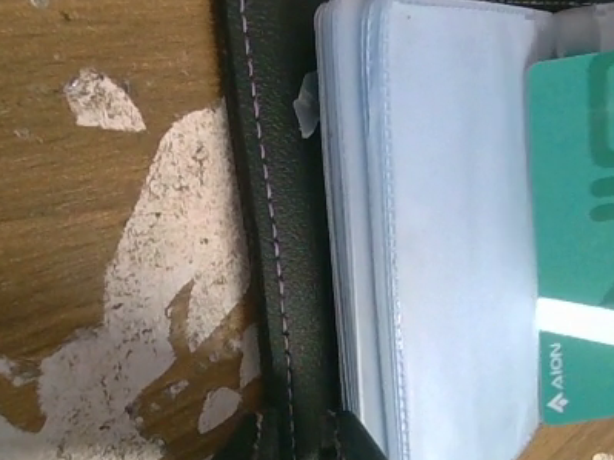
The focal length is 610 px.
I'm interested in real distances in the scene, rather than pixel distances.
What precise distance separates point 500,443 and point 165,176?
0.275 feet

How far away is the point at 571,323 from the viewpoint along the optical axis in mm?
131

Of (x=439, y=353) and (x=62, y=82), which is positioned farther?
(x=439, y=353)

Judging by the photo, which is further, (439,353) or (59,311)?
(439,353)

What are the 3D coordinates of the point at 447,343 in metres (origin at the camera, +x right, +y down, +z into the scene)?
(0.024, 0.020, 0.105)

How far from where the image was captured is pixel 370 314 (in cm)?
9.4

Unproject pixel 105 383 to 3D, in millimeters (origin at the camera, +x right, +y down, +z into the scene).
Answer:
(-27, 21, 80)

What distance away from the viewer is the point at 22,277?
7.1cm

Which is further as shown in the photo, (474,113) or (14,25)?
(474,113)

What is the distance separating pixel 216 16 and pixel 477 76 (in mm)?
49

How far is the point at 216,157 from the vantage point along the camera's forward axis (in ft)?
0.287

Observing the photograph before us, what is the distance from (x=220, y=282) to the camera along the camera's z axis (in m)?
0.090

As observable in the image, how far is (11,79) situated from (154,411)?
4.8 cm

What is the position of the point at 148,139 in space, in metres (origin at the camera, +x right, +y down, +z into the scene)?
(-0.021, -0.012, 0.080)

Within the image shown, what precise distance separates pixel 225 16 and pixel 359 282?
43mm

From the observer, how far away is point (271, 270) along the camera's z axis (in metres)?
0.091

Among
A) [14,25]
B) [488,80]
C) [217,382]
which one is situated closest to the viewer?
[14,25]

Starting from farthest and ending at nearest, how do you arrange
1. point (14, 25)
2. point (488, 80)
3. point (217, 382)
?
point (488, 80) > point (217, 382) > point (14, 25)

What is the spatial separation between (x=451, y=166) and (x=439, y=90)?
0.013 meters

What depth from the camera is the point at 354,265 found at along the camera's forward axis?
9.2 cm

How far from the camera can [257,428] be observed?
8.5 cm

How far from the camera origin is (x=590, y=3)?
5.94 inches
